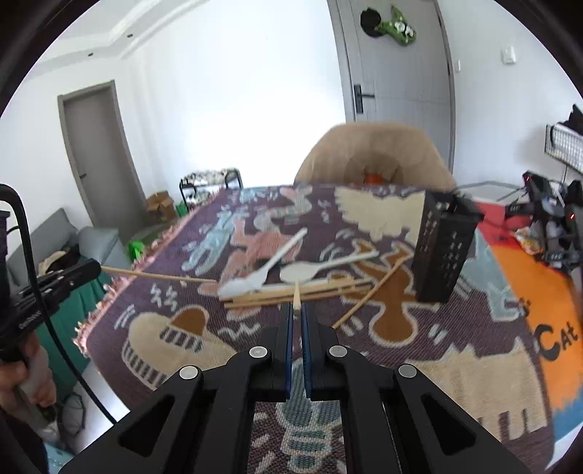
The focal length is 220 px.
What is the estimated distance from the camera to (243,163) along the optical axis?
1967mm

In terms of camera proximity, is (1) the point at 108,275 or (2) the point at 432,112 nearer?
(1) the point at 108,275

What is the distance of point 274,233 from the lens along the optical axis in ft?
1.43

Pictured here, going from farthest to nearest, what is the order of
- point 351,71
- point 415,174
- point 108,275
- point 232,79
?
point 232,79, point 351,71, point 108,275, point 415,174

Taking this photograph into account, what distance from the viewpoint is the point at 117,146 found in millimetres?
1834

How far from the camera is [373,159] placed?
706mm

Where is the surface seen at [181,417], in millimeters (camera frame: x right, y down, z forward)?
(-32, 47, 44)

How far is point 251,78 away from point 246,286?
188.9 cm

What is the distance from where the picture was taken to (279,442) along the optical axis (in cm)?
14.7

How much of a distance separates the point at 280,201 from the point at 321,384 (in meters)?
0.53

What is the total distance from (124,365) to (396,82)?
77.54 inches

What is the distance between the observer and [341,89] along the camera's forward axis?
1.35 m

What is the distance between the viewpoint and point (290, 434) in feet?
0.50

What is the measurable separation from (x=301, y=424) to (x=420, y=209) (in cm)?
46.8

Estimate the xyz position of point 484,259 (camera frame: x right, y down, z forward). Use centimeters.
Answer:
(32.1, 1.3, 28.0)

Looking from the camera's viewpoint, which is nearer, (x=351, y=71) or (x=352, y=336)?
(x=352, y=336)

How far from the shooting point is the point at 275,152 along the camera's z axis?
1823mm
